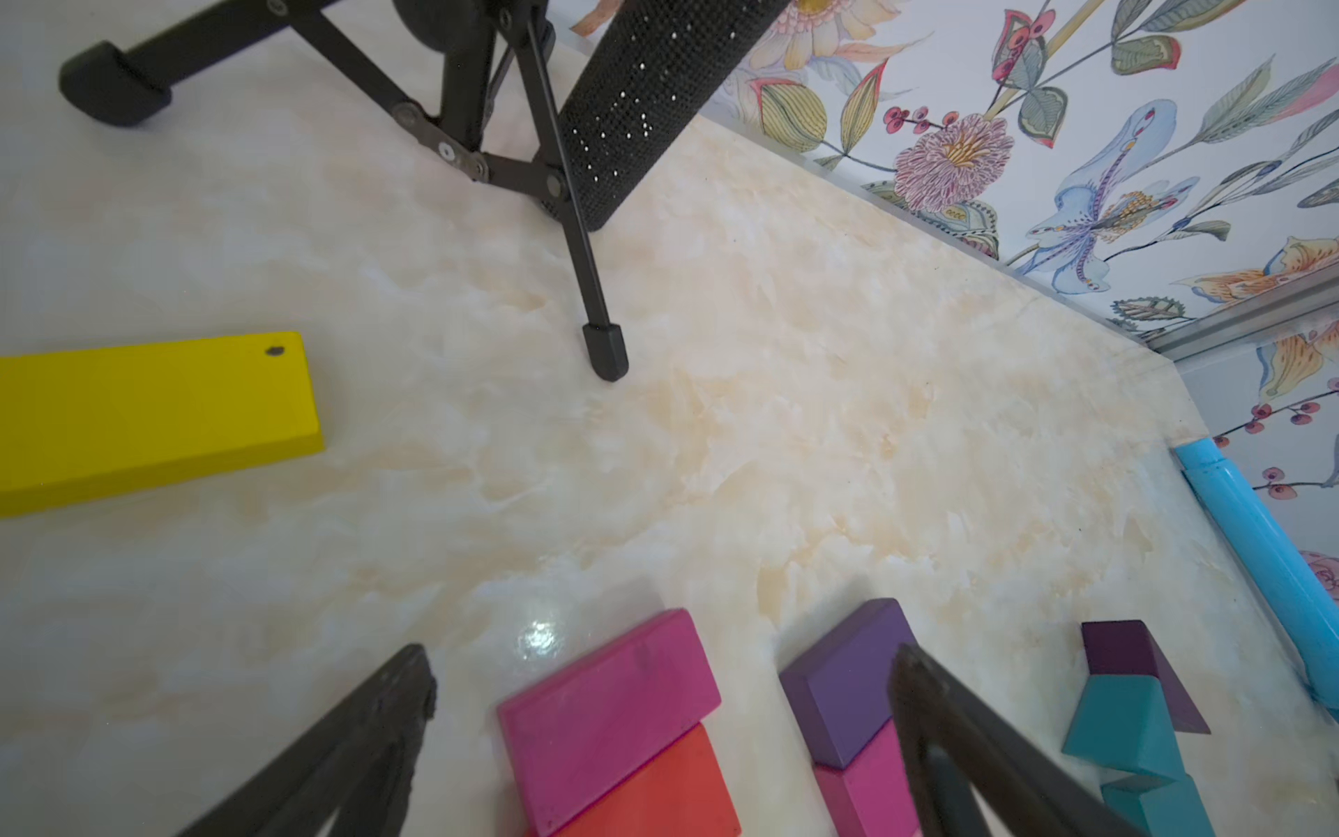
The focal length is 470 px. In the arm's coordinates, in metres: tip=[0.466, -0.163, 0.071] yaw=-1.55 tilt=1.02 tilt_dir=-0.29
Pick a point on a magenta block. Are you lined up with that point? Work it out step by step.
Magenta block: at (588, 725)
Where the gripper would land if it went straight down: (587, 672)
Error right in the picture ~ 0.002 m
Error up in the picture ~ -0.012 m
Picture right, in the arm's axes = (cos(yaw), sin(yaw)) = (cos(-1.55), sin(-1.55)) = (0.021, -1.000)
Picture up, in the arm's axes = (-sin(yaw), cos(yaw)) = (1.000, 0.021)
Move = error right * picture right + error up * picture up = 0.002 * (0.021, -1.000) + (-0.012) * (1.000, 0.021) = (-0.012, -0.002) m
Target = tip + move = (0.466, -0.163) + (-0.012, -0.002) = (0.454, -0.165) m
Length of the move = sqrt((-0.012)**2 + (-0.002)**2) = 0.012 m
Lined up (within 0.02 m)? 0.012 < 0.02, so yes
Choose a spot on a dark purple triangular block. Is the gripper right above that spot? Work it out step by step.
Dark purple triangular block: at (1123, 649)
Where the gripper would land if it went straight down: (587, 672)
Error right in the picture ~ 0.298 m
Error up in the picture ~ 0.009 m
Picture right, in the arm's axes = (cos(yaw), sin(yaw)) = (cos(-1.55), sin(-1.55)) = (0.021, -1.000)
Picture up, in the arm's axes = (-sin(yaw), cos(yaw)) = (1.000, 0.021)
Move = error right * picture right + error up * picture up = 0.298 * (0.021, -1.000) + 0.009 * (1.000, 0.021) = (0.015, -0.298) m
Target = tip + move = (0.466, -0.163) + (0.015, -0.298) = (0.481, -0.461) m
Length of the move = sqrt(0.015**2 + (-0.298)**2) = 0.298 m
Lined up (within 0.02 m)? 0.298 >= 0.02, so no
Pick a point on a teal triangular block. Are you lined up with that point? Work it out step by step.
Teal triangular block: at (1123, 736)
Where the gripper would land if it went straight down: (587, 672)
Error right in the picture ~ 0.260 m
Error up in the picture ~ -0.025 m
Picture right, in the arm's axes = (cos(yaw), sin(yaw)) = (cos(-1.55), sin(-1.55)) = (0.021, -1.000)
Picture up, in the arm's axes = (-sin(yaw), cos(yaw)) = (1.000, 0.021)
Move = error right * picture right + error up * picture up = 0.260 * (0.021, -1.000) + (-0.025) * (1.000, 0.021) = (-0.020, -0.261) m
Target = tip + move = (0.466, -0.163) + (-0.020, -0.261) = (0.446, -0.424) m
Length of the move = sqrt((-0.020)**2 + (-0.261)**2) = 0.262 m
Lined up (within 0.02 m)? 0.262 >= 0.02, so no
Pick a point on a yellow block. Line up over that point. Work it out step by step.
Yellow block: at (123, 420)
Where the gripper would land if it went straight down: (587, 672)
Error right in the picture ~ -0.114 m
Error up in the picture ~ 0.047 m
Picture right, in the arm's axes = (cos(yaw), sin(yaw)) = (cos(-1.55), sin(-1.55)) = (0.021, -1.000)
Picture up, in the arm's axes = (-sin(yaw), cos(yaw)) = (1.000, 0.021)
Move = error right * picture right + error up * picture up = -0.114 * (0.021, -1.000) + 0.047 * (1.000, 0.021) = (0.045, 0.115) m
Target = tip + move = (0.466, -0.163) + (0.045, 0.115) = (0.511, -0.048) m
Length of the move = sqrt(0.045**2 + 0.115**2) = 0.123 m
Lined up before the move (within 0.02 m)? 0.123 >= 0.02, so no
